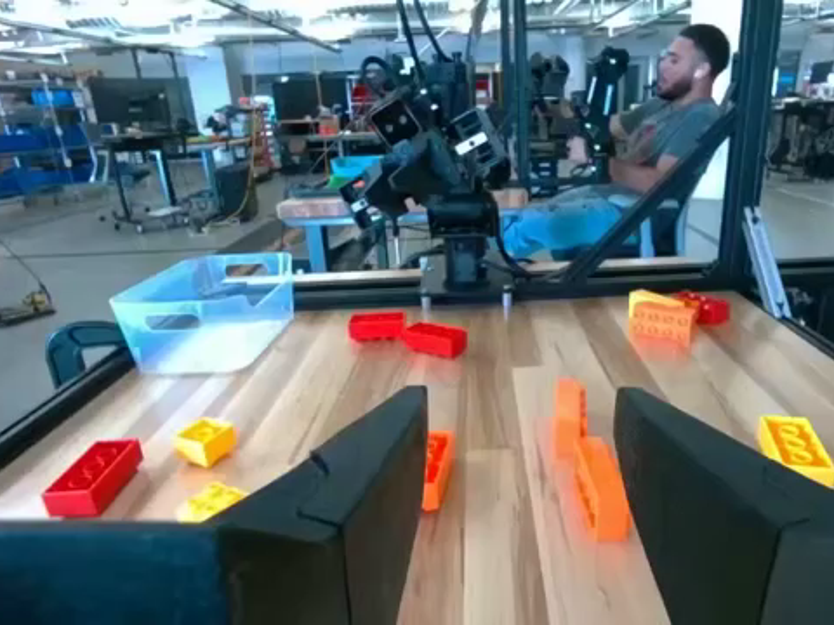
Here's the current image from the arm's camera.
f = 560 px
To get the orange block at x=602, y=492 to the horizontal middle of the wrist-camera image, which way does it need to be moved sideways? left
To reach the yellow-orange block at x=791, y=443, does the orange block at x=602, y=492 need to go left or right, judging by the image? right
Which horizontal direction, as seen in the wrist camera image, should the red block at x=80, y=495 be moved so it's aligned with the gripper? right
